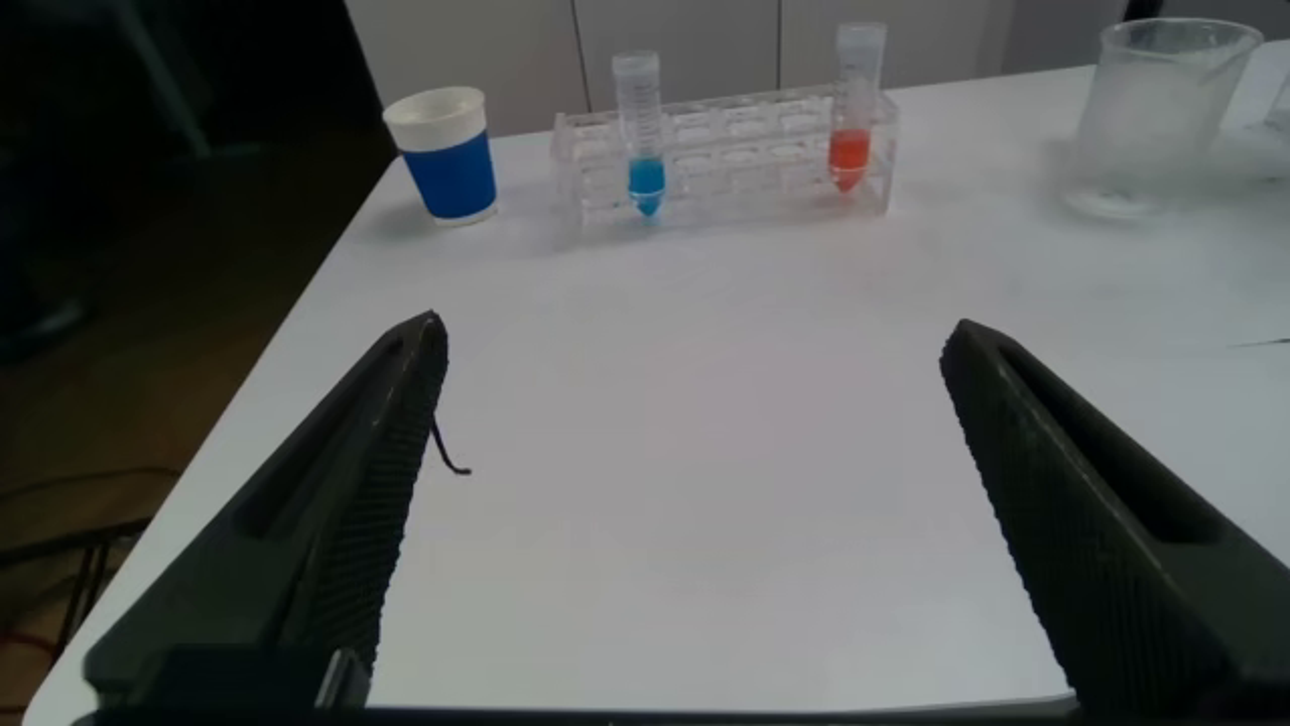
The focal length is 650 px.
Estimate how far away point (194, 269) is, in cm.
222.5
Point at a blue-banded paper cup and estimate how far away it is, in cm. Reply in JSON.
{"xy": [436, 122], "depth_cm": 47.0}
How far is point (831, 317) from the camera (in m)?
0.389
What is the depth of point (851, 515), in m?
0.286
